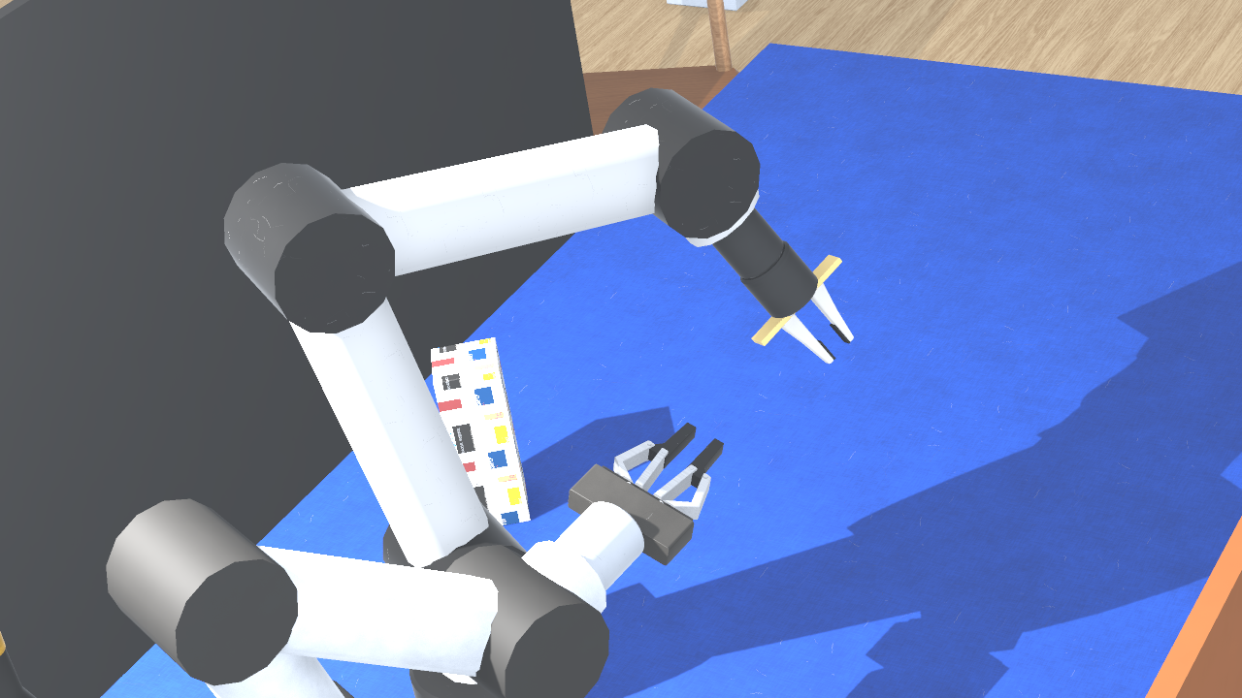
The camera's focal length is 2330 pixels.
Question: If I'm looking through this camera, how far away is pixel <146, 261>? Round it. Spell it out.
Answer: nine feet

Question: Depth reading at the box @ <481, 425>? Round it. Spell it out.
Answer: eight feet

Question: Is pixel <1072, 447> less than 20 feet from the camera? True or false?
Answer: true

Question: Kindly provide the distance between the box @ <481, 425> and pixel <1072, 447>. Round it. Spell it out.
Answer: two feet

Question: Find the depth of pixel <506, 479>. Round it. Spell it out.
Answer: eight feet

